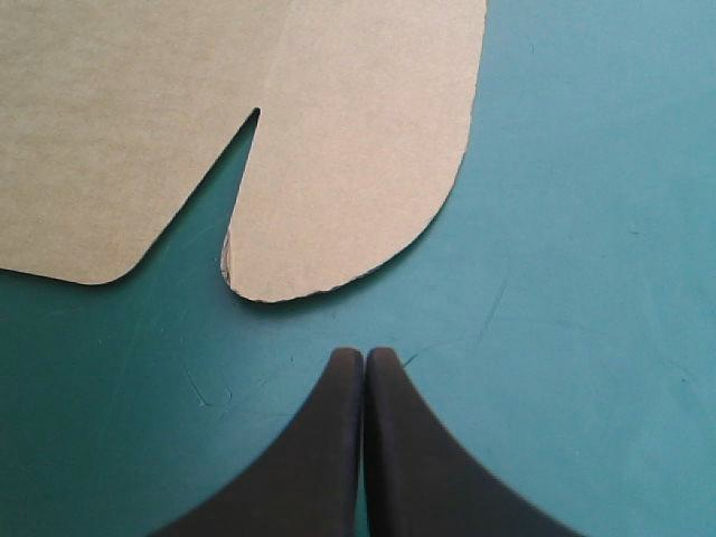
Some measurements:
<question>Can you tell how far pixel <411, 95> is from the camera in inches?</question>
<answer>I'd say 10.5 inches.</answer>
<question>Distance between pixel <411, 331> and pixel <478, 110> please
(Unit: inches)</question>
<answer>About 4.5 inches.</answer>
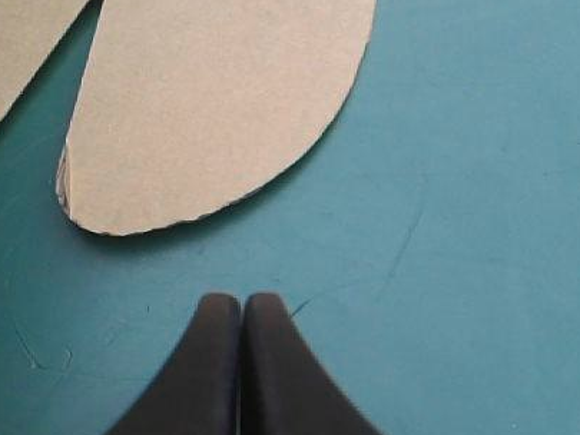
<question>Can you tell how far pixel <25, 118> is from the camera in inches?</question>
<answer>I'd say 9.2 inches.</answer>
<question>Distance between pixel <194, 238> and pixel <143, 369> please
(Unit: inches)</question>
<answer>About 1.7 inches.</answer>
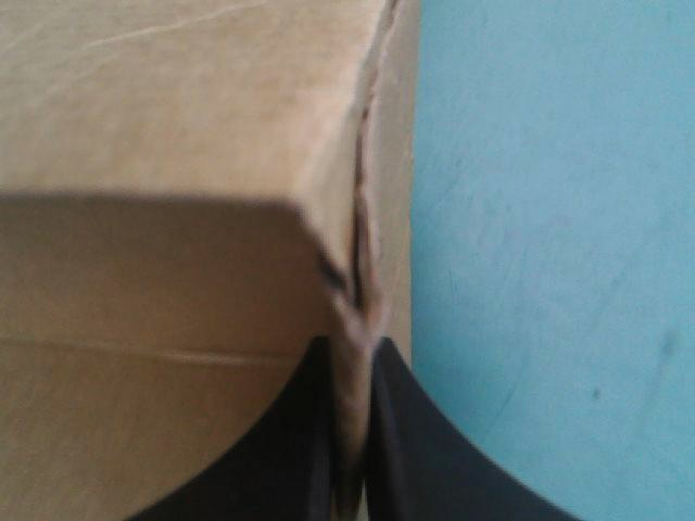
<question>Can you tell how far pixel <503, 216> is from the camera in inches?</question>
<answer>I'd say 9.6 inches.</answer>
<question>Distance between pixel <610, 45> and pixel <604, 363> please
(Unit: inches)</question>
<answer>About 5.6 inches.</answer>
